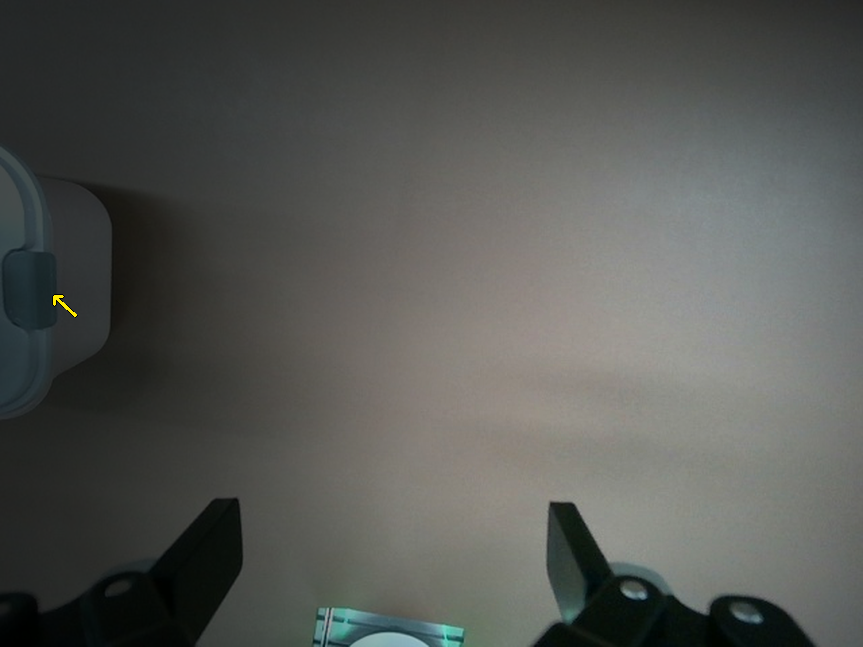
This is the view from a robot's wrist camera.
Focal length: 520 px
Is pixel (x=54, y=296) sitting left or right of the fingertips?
Left

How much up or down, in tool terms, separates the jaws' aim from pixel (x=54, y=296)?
0.053 metres up

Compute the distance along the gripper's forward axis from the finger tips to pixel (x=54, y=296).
0.282 metres

